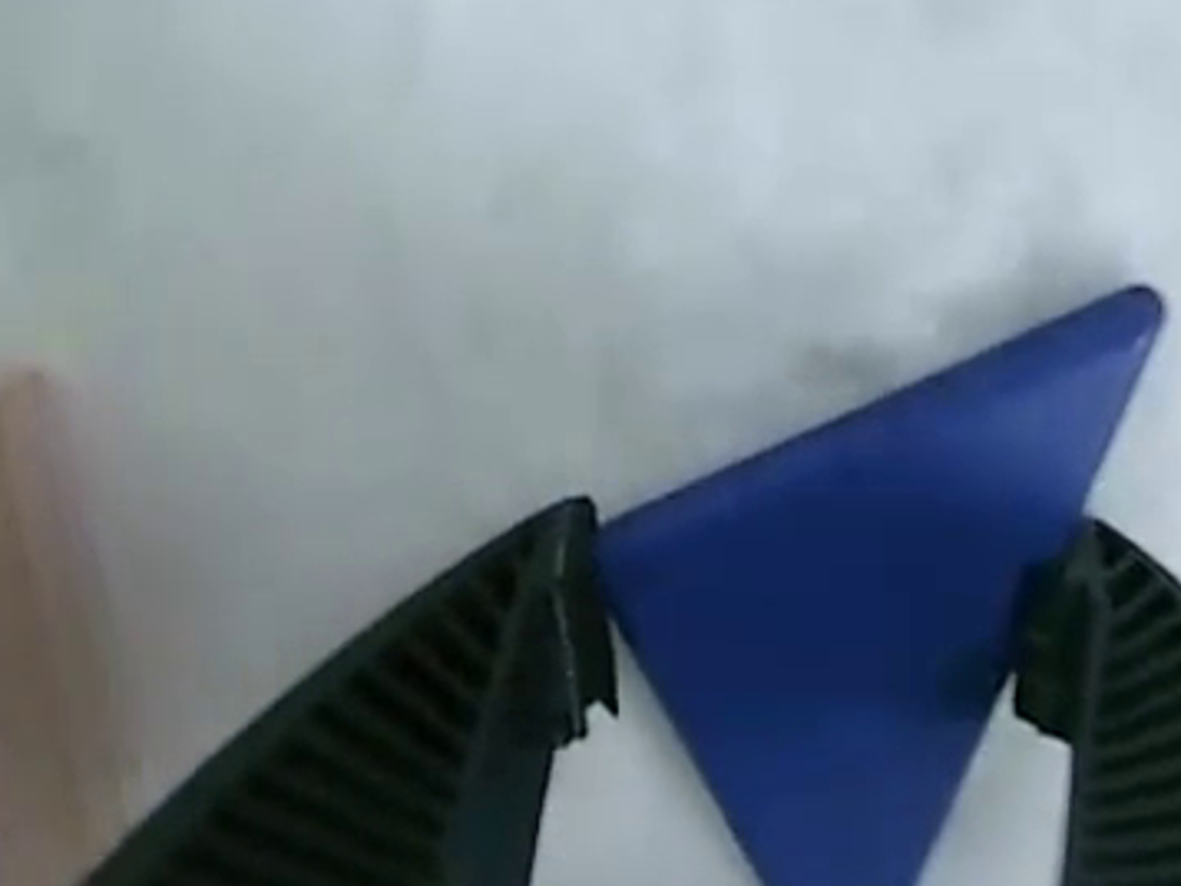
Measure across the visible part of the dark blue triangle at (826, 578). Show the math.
True size ≈ 3.0 cm
Endpoints: (653, 501), (1012, 662)
Size in pixels = √((1012 - 653)² + (662 - 501)²) = 393 px
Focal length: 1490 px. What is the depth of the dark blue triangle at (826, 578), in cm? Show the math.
Distance from the camera = focal length · true size / size in pixels = 1490 · 3.0 / 393 = 11.4 cm
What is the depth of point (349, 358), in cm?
11.6
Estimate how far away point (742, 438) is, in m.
0.115
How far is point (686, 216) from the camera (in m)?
0.110
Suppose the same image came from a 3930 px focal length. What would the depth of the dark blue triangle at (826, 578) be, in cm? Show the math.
Distance from the camera = focal length · true size / size in pixels = 3930 · 3.0 / 393 = 30.0 cm
